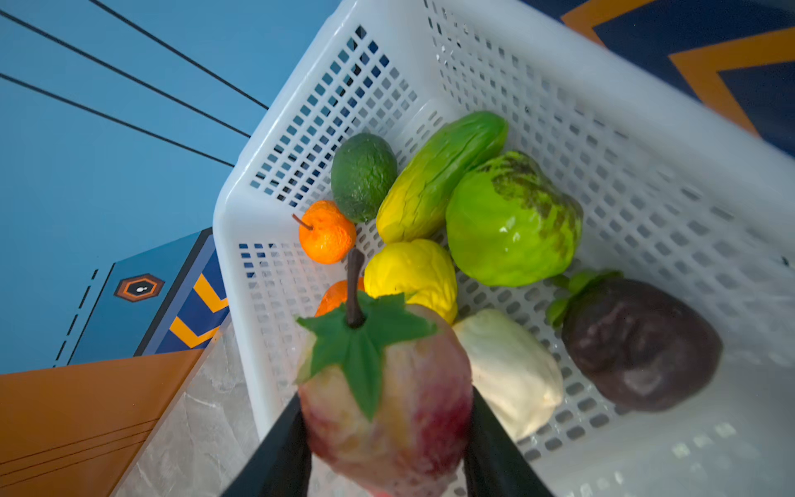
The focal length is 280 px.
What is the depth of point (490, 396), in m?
0.143
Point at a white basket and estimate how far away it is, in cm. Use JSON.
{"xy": [683, 190], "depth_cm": 10.9}
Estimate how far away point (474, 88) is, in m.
0.205
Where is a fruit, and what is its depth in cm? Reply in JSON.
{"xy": [365, 162], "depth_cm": 23.5}
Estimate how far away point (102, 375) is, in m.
0.397
